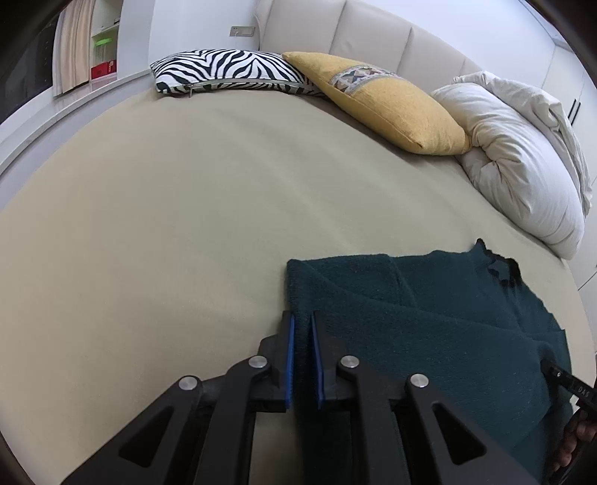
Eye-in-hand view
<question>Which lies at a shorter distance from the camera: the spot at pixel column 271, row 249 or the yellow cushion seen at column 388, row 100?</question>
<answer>The spot at pixel column 271, row 249</answer>
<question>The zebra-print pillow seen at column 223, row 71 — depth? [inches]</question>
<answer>Around 12.1 inches</answer>
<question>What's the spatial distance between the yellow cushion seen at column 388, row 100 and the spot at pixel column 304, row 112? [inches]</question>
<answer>Around 5.6 inches</answer>
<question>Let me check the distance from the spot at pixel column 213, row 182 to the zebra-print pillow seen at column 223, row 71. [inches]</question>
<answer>Around 12.8 inches</answer>
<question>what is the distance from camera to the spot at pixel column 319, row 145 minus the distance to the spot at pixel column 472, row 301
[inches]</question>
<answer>Around 3.7 inches</answer>
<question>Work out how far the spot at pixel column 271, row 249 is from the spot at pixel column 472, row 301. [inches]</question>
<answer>Around 6.9 inches</answer>
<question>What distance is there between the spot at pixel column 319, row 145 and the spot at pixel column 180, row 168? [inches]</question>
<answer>Around 6.4 inches</answer>
